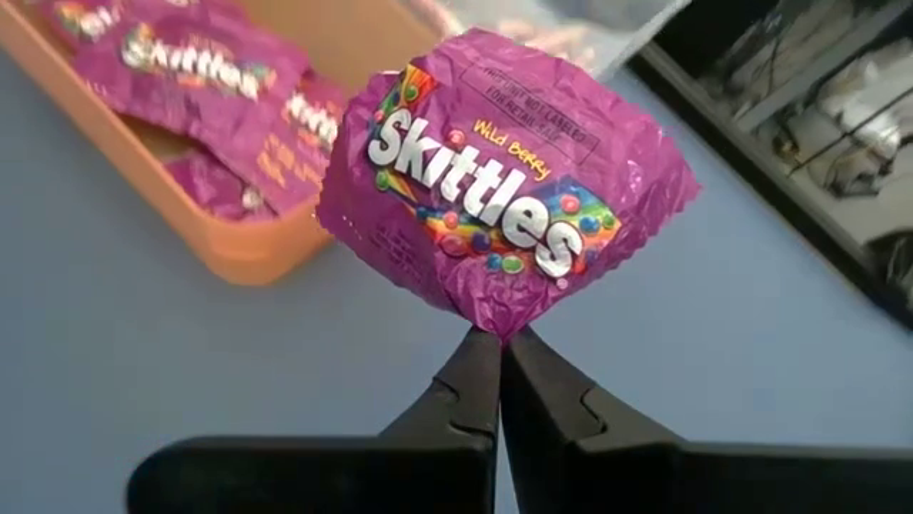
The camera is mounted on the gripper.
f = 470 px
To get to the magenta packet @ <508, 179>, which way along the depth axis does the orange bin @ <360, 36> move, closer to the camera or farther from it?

closer

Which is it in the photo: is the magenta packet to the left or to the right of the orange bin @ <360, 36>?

right

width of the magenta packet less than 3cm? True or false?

False

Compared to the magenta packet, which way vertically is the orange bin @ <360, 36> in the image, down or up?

up

